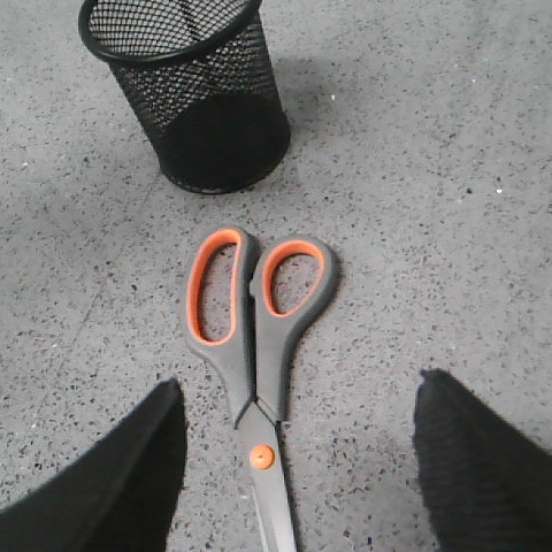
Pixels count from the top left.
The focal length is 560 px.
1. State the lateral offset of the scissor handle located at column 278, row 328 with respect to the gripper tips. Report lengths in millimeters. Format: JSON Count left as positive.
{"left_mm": 11}
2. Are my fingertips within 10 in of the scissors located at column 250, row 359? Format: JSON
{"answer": true}
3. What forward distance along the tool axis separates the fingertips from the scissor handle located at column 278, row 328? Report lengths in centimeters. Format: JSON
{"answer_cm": 13.4}
